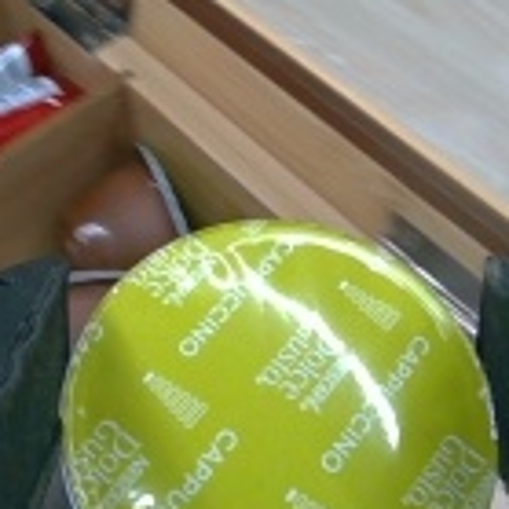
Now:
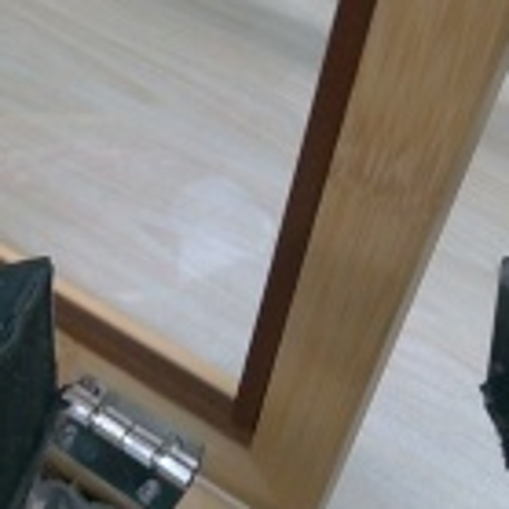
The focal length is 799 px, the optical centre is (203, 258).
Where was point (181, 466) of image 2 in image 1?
hidden
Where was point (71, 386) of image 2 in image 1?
[380, 235]
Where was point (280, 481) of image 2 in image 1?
out of view
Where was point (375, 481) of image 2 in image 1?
out of view
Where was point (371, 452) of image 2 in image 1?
out of view
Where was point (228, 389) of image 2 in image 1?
out of view
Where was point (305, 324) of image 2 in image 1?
out of view
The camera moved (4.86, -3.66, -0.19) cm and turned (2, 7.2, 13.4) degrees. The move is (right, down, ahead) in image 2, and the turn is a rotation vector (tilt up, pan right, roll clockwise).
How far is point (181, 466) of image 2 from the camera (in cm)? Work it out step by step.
In image 1: hidden, so can't triangulate
Depth ≈ 18.3 cm
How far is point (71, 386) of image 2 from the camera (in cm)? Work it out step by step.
In image 1: (380, 235)
Lens distortion: small
Without the rotation = (380, 235) rotated by (-2, -7.2, -13.4) degrees = (271, 235)
Parallax in x = 271 − 71 = 200 px
Pixels from centre = 271 − 203 = 68 px
Depth = (focal length × move right − pixels from centre × move ahead) ÷ parallax = (799 × 4.86 − 68 × (-0.19)) ÷ 200 = (3883.14 − (-12.92)) ÷ 200 = 3896.06 ÷ 200 = 19.5 cm
